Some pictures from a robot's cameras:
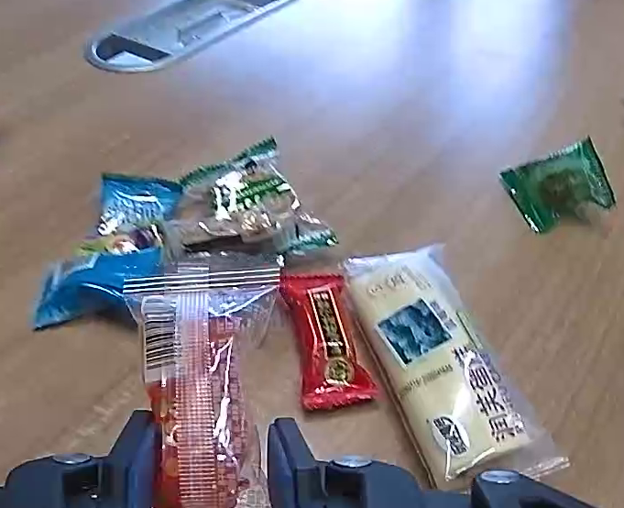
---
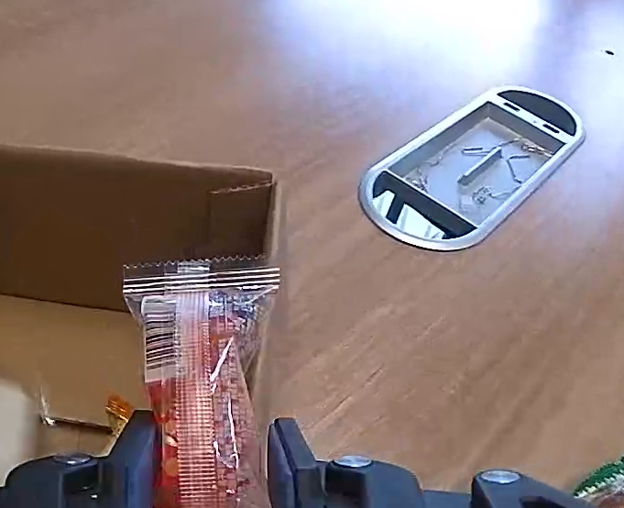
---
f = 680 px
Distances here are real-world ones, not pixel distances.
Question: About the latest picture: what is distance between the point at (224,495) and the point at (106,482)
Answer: The direct distance between the point at (224,495) and the point at (106,482) works out to 0.038m.

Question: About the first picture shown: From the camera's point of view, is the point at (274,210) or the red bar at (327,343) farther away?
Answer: Of the red bar at (327,343) and the point at (274,210), the one sitting further away is the point at (274,210).

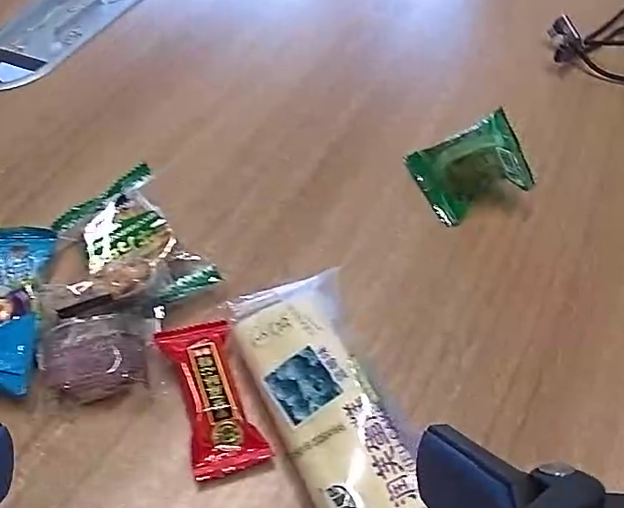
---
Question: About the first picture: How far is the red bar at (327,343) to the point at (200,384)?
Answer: The estimated distance from the point at (200,384) to the red bar at (327,343) is 0.175m.

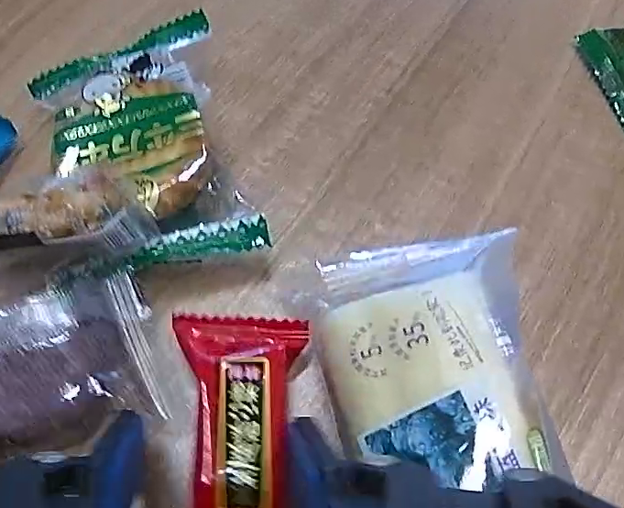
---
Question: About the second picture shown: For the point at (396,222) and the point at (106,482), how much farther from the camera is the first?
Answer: Relative to the point at (106,482), the point at (396,222) is further back by 0.327m.

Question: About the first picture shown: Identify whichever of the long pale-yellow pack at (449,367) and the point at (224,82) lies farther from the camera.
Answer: Out of the long pale-yellow pack at (449,367) and the point at (224,82), the one further from the camera is the point at (224,82).

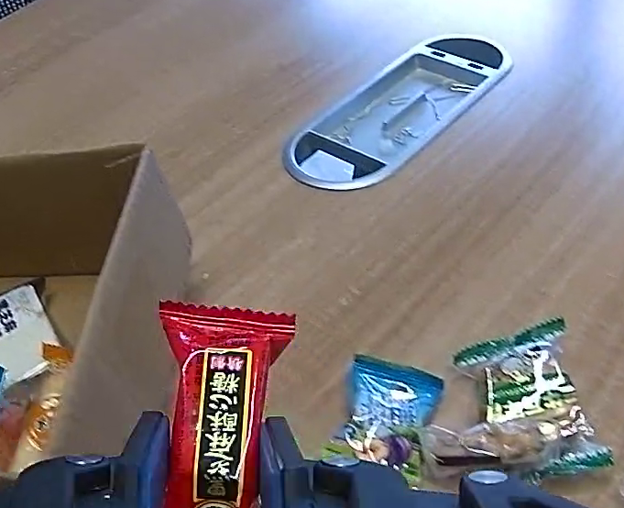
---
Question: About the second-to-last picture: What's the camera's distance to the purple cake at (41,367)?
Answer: The purple cake at (41,367) is at a depth of 0.156m.

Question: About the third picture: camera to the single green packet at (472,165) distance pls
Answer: Relative to the camera, the single green packet at (472,165) sits at a depth of 0.366m.

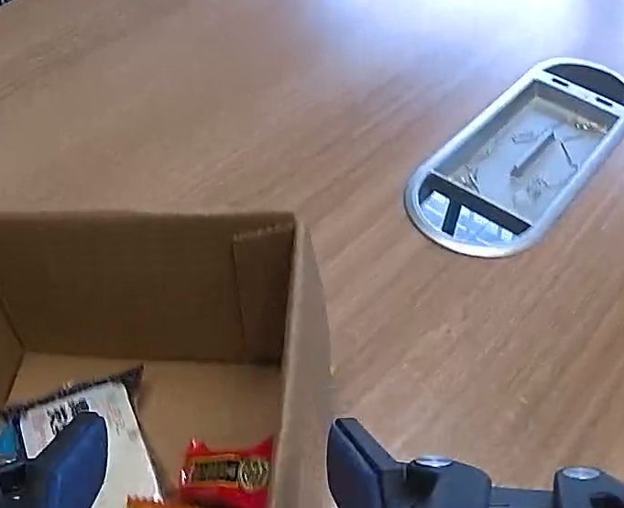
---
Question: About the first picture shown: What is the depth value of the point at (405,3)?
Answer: Along the camera's viewing axis, the point at (405,3) is 0.632m out.

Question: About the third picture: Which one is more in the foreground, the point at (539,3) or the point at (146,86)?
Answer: Of the point at (539,3) and the point at (146,86), the lower depth value goes to the point at (146,86).

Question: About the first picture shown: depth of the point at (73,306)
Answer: The range from the camera to the point at (73,306) is 0.321m.

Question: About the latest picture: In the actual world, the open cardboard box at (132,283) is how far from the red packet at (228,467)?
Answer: A string stretched from the open cardboard box at (132,283) to the red packet at (228,467) would measure 0.092m.

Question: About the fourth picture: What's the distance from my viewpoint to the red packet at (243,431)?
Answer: The red packet at (243,431) has a depth from the camera of 0.138m.

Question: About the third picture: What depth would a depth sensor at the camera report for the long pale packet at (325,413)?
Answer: The depth at the long pale packet at (325,413) is 0.270m.

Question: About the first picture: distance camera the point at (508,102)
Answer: The range from the camera to the point at (508,102) is 0.509m.

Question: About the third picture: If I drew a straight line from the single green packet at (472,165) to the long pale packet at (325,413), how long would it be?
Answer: The actual distance between the single green packet at (472,165) and the long pale packet at (325,413) is close to 0.168m.

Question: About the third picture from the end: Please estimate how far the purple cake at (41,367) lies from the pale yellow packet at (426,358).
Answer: As the crow flies, the purple cake at (41,367) to the pale yellow packet at (426,358) is 0.092m.

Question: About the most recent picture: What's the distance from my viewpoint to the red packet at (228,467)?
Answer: Seen from the camera, the red packet at (228,467) lies at a depth of 0.247m.

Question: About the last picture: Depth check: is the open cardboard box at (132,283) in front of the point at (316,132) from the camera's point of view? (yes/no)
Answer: yes

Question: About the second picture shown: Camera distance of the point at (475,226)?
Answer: The camera sees the point at (475,226) at a depth of 0.428m.

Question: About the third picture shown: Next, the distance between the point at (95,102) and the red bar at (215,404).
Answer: The Euclidean distance from the point at (95,102) to the red bar at (215,404) measures 0.252m.

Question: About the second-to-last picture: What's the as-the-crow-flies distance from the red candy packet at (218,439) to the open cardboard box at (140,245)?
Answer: As the crow flies, the red candy packet at (218,439) to the open cardboard box at (140,245) is 0.204m.

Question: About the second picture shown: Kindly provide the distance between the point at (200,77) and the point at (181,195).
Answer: From the point at (200,77) to the point at (181,195) it is 0.262m.

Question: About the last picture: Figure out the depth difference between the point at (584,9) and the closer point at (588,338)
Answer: The distance from the camera to the point at (584,9) minus the distance to the point at (588,338) comes out to 0.246m.

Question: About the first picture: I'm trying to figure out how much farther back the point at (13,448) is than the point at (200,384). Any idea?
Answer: Taking the point at (200,384) as the reference, the point at (13,448) is farther away by 0.134m.

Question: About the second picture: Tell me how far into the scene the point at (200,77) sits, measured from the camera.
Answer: The point at (200,77) lies at roughly 0.522m from the camera.

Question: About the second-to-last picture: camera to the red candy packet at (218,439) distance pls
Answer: Relative to the camera, the red candy packet at (218,439) sits at a depth of 0.130m.

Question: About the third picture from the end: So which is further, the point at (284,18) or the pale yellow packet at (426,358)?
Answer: Of the point at (284,18) and the pale yellow packet at (426,358), the more distant from the viewpoint is the point at (284,18).

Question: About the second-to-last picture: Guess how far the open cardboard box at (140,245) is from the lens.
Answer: The camera sees the open cardboard box at (140,245) at a depth of 0.320m.

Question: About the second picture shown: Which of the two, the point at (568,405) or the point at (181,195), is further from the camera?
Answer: Out of the point at (568,405) and the point at (181,195), the one further from the camera is the point at (568,405).

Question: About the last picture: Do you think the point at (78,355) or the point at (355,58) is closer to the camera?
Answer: Of the point at (78,355) and the point at (355,58), the camera is closer to the point at (78,355).

